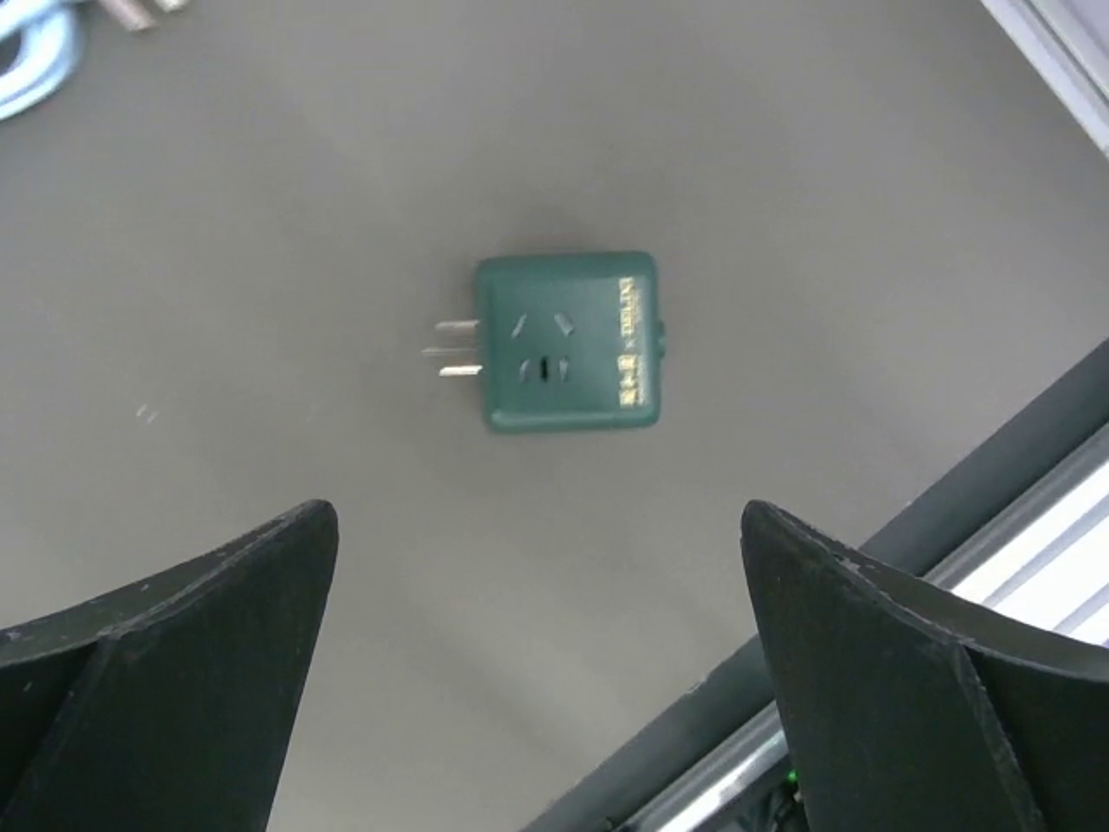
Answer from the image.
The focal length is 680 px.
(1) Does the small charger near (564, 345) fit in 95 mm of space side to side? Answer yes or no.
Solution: yes
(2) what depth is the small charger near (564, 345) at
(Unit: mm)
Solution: Its depth is about 212 mm.
